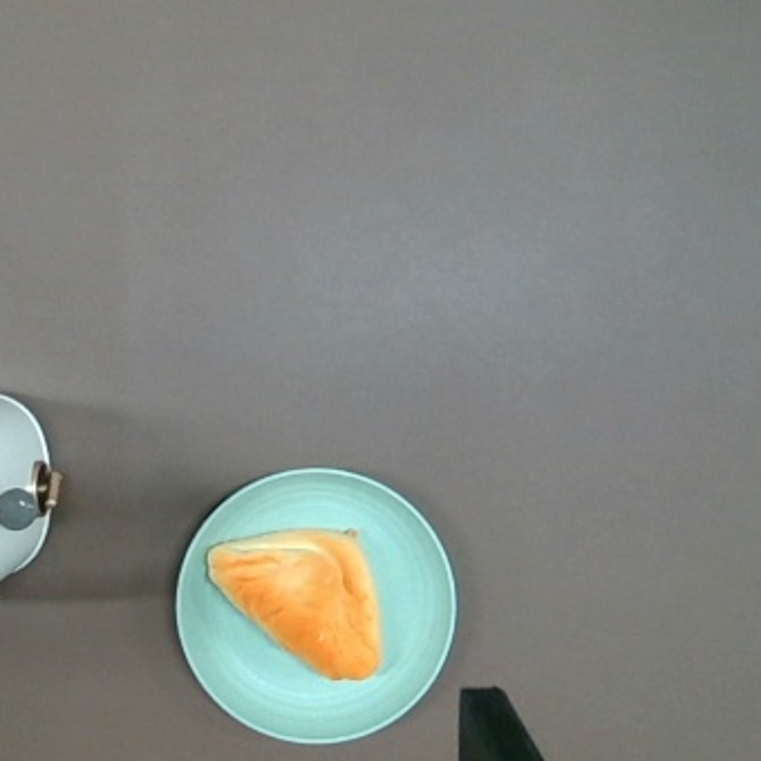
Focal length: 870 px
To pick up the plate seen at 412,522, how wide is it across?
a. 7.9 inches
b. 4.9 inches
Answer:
a
